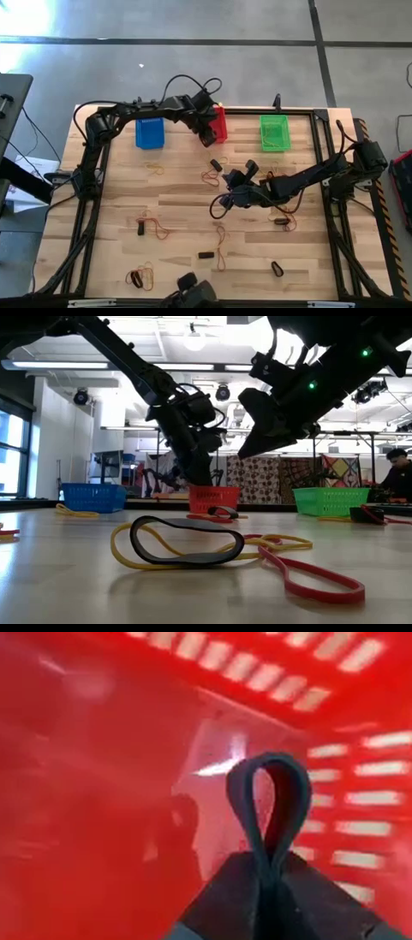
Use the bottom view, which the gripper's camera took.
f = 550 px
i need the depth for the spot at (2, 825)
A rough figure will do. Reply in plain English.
That's 13cm.
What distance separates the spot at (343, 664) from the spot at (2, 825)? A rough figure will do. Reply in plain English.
Around 9cm, point to point.
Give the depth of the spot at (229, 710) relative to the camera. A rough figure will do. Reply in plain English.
I'd say 15cm.
